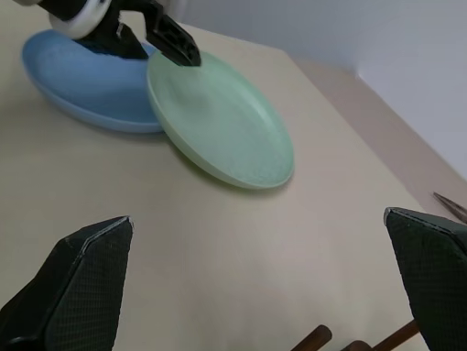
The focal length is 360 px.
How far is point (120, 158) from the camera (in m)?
0.318
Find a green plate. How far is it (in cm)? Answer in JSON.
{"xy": [217, 118], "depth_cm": 41.3}
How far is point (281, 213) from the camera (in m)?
0.352
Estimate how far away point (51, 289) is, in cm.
6.3
